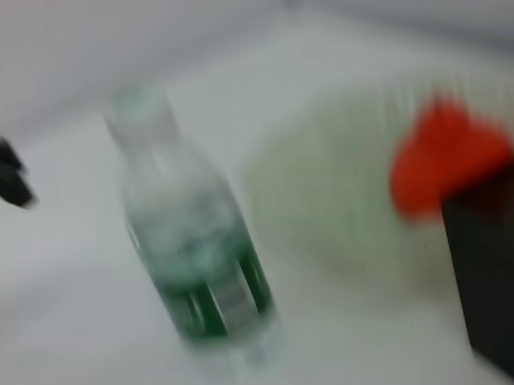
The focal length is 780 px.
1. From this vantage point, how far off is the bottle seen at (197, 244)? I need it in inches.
Maybe 15.5 in.
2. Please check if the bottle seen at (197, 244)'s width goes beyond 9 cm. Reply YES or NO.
NO
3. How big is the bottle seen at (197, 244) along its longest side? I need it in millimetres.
close to 138 mm
